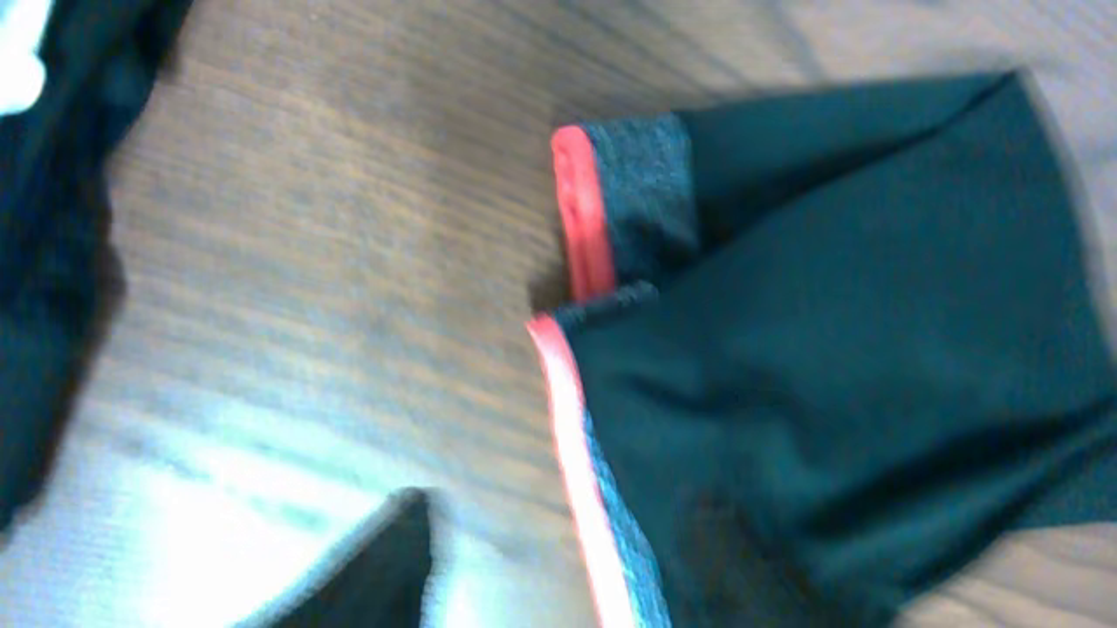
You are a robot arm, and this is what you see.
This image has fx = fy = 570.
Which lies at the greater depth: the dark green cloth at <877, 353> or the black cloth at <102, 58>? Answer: dark green cloth
